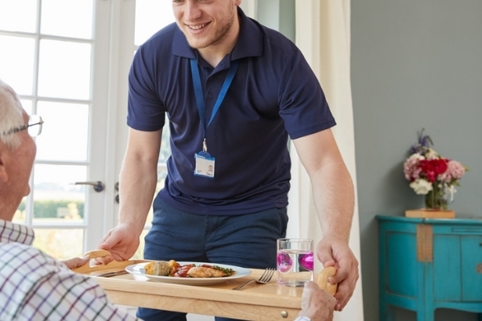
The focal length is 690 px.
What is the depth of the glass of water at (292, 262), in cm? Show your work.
Edges: (295, 238), (295, 286)
True span across the line of sight ≈ 10.7 cm
Span in the image = 286 − 238 = 48 px
Depth = focal length × true span ÷ span in the image = 690 × 10.7 ÷ 48 = 153.8 cm
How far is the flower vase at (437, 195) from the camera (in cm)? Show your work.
Edges: (435, 183), (435, 209)
True span across the line of sight ≈ 14.8 cm
Span in the image = 209 − 183 = 26 px
Depth = focal length × true span ÷ span in the image = 690 × 14.8 ÷ 26 = 392.8 cm
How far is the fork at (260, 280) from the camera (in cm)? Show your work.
Edges: (237, 290), (273, 269)
True span across the line of sight ≈ 9.6 cm
Span in the image = √((273 − 237)² + (290 − 269)²) = 42 px
Depth = focal length × true span ÷ span in the image = 690 × 9.6 ÷ 42 = 157.7 cm
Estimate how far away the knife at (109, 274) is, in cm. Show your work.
Edges: (96, 276), (127, 271)
True span across the line of sight ≈ 7.3 cm
Span in the image = √((127 − 96)² + (276 − 271)²) = 31 px
Depth = focal length × true span ÷ span in the image = 690 × 7.3 ÷ 31 = 162.5 cm
